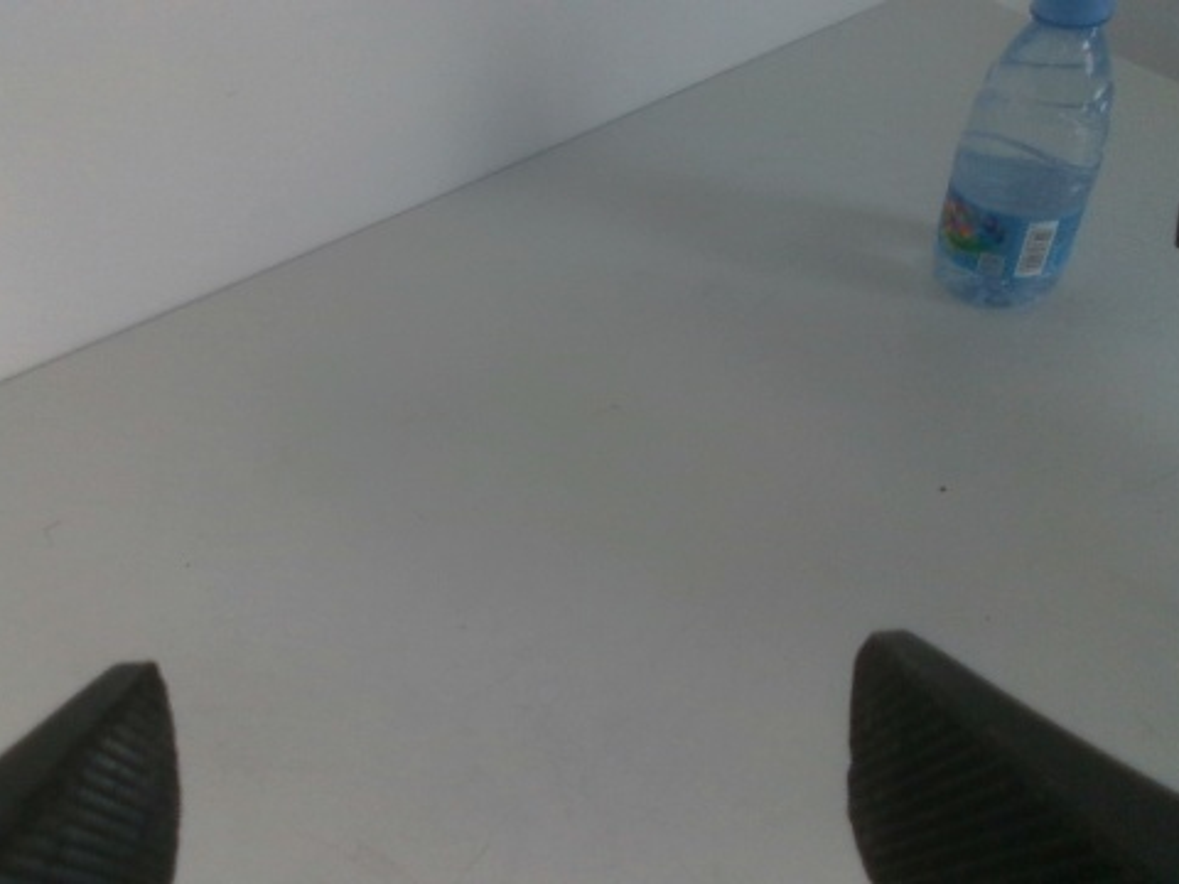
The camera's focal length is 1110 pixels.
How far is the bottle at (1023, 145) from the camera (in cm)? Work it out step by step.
Real span: about 6.2 cm
Edge pixels: (967, 126), (1100, 171)
Span in pixels = sqrt((1100 - 967)^2 + (171 - 126)^2) = 140 px
Distance from the camera = focal length * real span / span in pixels = 1110 * 6.2 / 140 = 49.2 cm
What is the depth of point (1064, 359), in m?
0.546
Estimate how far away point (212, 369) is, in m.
0.604
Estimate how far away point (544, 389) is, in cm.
56.8
